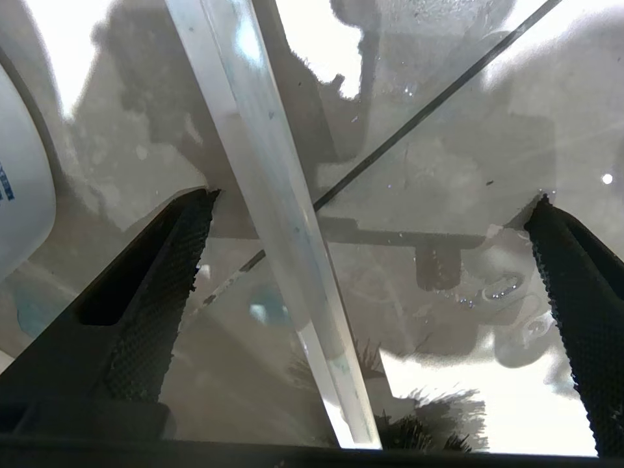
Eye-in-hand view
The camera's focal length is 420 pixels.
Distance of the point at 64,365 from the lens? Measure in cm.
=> The point at 64,365 sits about 6.8 cm away.
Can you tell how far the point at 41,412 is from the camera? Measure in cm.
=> 6.1 cm or so.
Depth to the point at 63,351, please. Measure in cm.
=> It's roughly 7.0 cm from the lens.
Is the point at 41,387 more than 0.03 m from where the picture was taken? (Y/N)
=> Y.
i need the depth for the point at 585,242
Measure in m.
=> The depth is 0.095 m.
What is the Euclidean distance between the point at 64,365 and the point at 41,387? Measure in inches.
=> roughly 0.2 in
